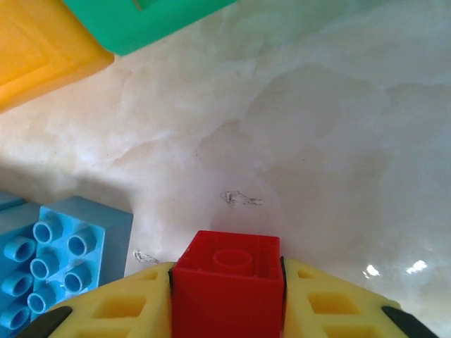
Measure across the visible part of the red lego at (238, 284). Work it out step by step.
Physical size: about 2.9 cm
Endpoints: (172, 284), (283, 284)
Size in the image = 283 - 172 = 111 px
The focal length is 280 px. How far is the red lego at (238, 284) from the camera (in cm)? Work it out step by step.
Depth = focal length * physical size / size in the image = 280 * 2.9 / 111 = 7.3 cm
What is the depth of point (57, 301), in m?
0.116
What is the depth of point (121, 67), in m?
0.114
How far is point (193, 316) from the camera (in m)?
0.078
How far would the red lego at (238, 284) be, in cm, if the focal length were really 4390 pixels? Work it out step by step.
Depth = focal length * physical size / size in the image = 4390 * 2.9 / 111 = 114.7 cm
